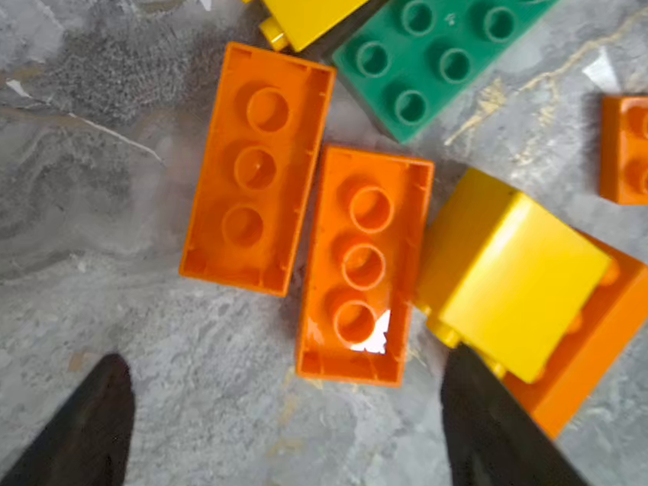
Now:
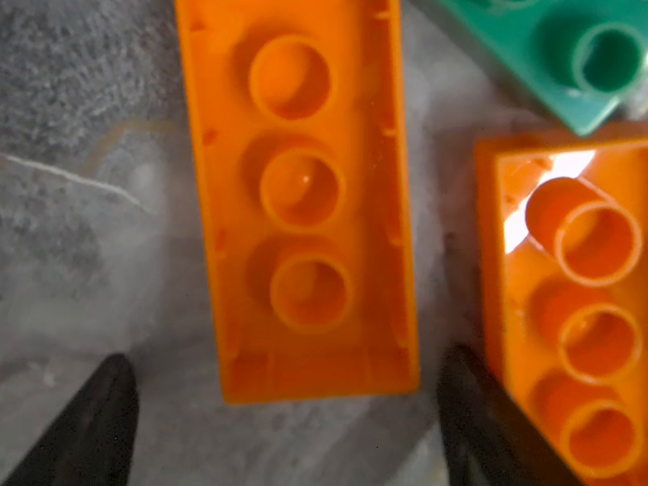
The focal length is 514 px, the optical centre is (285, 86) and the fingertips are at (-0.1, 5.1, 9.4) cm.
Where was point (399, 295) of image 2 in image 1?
[290, 240]
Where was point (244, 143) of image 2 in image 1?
[233, 139]
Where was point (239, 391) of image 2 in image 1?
[187, 271]
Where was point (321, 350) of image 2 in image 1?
[240, 260]
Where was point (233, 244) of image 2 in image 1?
[211, 193]
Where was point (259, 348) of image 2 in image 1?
[206, 249]
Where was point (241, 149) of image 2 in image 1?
[230, 142]
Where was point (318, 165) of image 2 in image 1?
[267, 159]
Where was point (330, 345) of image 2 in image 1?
[245, 259]
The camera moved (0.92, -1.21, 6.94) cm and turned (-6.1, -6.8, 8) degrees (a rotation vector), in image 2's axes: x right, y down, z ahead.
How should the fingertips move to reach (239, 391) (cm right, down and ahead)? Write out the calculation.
Match in image 1: (187, 271)
Lens distortion: small
With the camera's turn undone = (187, 271) rotated by (6.1, 6.8, -8) degrees = (273, 217)
Parallax in y = 217 - 391 = -174 px
Pixels from centre = 217 - 86 = 131 px
Depth = (focal length × move down - pixels from centre × move ahead) / parallax = (514 × (-1.21) - 131 × 6.94) / (-174) = (-621.94 - 909.14) / (-174) = -1531.08 / (-174) = 8.8 cm
Right of the camera ≈ -0.8 cm
Down from the camera ≈ 4.9 cm
Offset = (right, down, depth) - fingertips = (-0.8, 4.9, 8.8) - (-0.1, 5.1, 9.4) = (-0.7, -0.2, -0.6) cm
Between the fingers? yes
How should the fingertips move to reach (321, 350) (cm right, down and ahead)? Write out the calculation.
Match in image 1: (240, 260)
Lens distortion: small
With the camera's turn undone = (240, 260) rotated by (6.1, 6.8, -8) degrees = (322, 201)
Parallax in y = 201 - 350 = -149 px
Pixels from centre = 201 - 86 = 115 px
Depth = (focal length × move down - pixels from centre × move ahead) / parallax = (514 × (-1.21) - 115 × 6.94) / (-149) = (-621.94 - 798.1) / (-149) = -1420.04 / (-149) = 9.5 cm
Right of the camera ≈ 0.7 cm
Down from the camera ≈ 4.6 cm
Offset = (right, down, depth) - fingertips = (0.7, 4.6, 9.5) - (-0.1, 5.1, 9.4) = (0.8, -0.5, 0.1) cm
Between the fingers? yes
